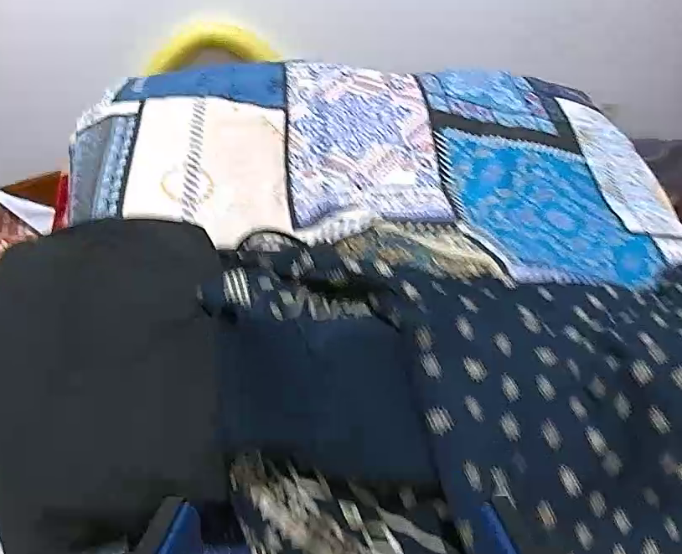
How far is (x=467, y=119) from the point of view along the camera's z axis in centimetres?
60.8

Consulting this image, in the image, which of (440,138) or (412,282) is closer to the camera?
(412,282)

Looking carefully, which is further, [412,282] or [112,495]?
[412,282]

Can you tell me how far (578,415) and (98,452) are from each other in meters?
0.259

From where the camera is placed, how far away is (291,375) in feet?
0.835

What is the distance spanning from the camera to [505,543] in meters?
0.085

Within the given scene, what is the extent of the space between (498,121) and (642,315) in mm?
368

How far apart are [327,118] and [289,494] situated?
0.472 metres

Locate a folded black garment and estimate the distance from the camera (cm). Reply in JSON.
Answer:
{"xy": [94, 388], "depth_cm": 25.3}

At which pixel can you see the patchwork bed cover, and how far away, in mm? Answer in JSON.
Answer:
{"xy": [538, 204], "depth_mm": 560}

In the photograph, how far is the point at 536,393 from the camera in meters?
0.267

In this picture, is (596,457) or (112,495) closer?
(112,495)

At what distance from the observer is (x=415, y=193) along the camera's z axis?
540mm

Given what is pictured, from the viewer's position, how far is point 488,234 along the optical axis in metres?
0.497

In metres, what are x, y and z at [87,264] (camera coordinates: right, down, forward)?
(-0.176, -0.015, 0.329)

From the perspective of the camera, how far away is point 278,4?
3.881 feet

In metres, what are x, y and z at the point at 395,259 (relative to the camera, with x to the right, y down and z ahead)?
(0.044, -0.015, 0.421)

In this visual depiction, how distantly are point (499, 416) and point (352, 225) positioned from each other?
26.2cm

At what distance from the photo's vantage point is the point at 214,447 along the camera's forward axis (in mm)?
230
